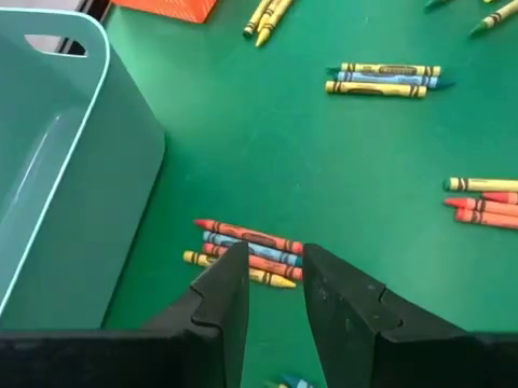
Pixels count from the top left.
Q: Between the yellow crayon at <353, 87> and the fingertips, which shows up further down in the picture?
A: In the picture, the fingertips appear further down.
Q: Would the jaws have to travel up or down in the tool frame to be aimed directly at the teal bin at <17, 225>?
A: The gripper should go down.
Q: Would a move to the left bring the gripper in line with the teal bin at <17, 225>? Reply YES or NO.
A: YES
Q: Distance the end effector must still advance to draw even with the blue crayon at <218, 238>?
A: About 15.6cm.
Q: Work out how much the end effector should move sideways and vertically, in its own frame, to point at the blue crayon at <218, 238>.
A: The gripper should go 3.2cm left and 7.2cm down.
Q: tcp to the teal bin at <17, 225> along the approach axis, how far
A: 21.3cm forward.
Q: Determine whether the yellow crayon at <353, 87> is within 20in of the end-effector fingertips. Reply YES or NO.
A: YES
